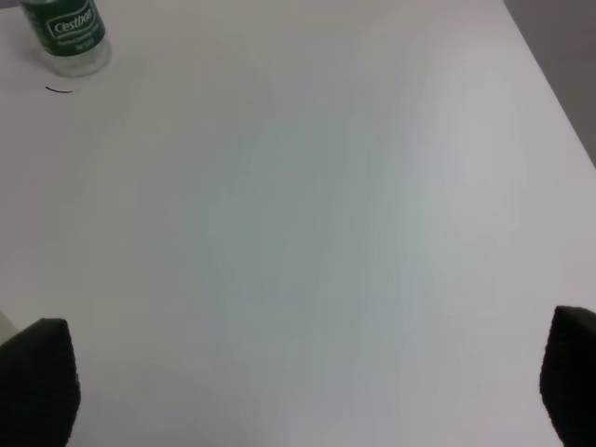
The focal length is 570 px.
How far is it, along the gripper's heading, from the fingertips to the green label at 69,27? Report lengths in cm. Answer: The green label at 69,27 is 38.3 cm ahead.
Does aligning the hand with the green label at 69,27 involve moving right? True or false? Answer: False.
